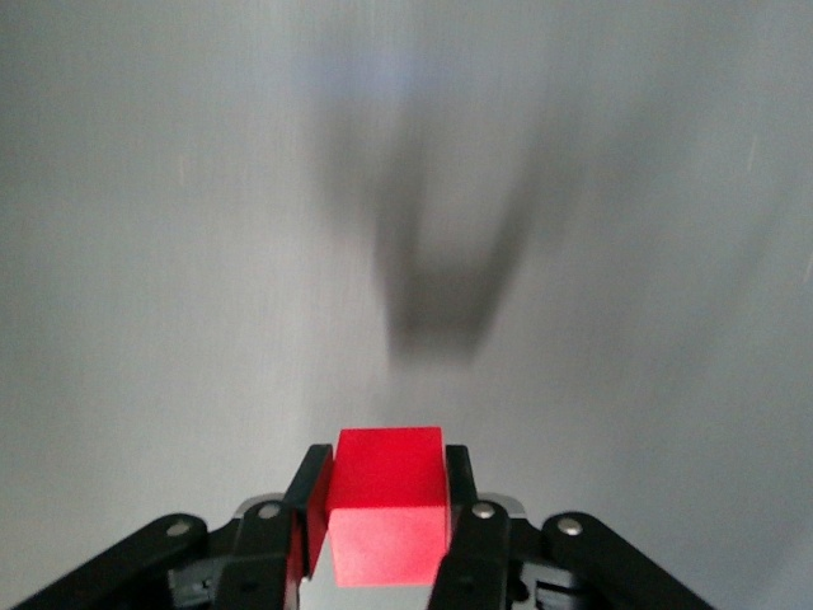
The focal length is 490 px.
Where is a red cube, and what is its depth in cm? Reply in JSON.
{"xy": [388, 496], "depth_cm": 13.8}
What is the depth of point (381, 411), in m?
0.225
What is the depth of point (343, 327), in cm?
20.5
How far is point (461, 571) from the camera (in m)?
0.089
